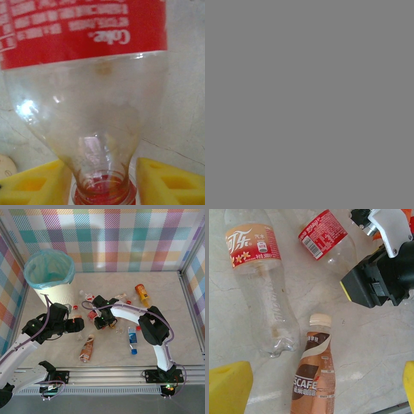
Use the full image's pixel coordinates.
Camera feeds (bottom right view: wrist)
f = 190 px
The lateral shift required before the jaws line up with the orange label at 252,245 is 9cm to the left.
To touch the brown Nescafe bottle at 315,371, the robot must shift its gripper 1cm to the left, 12cm down and 11cm forward.
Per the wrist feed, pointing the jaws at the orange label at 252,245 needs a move up.
